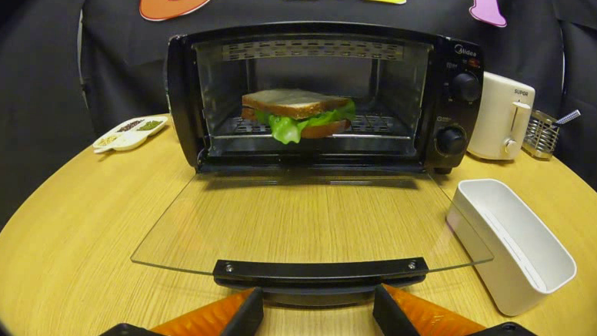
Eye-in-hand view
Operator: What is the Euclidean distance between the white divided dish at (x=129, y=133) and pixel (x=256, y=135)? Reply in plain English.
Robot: About 13.2 in apart.
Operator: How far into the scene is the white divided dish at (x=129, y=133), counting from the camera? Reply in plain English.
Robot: I'd say 16.0 in.
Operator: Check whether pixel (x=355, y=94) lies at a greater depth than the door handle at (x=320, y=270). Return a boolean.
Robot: True
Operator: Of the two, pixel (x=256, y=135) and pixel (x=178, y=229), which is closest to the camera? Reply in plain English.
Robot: Should be pixel (x=178, y=229).
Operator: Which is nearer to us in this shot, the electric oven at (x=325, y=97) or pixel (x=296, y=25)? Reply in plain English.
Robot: Pixel (x=296, y=25), I think.
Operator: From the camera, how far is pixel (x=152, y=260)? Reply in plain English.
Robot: The depth is 6.9 in.
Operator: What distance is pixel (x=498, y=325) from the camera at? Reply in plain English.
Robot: Approximately 2.1 in.
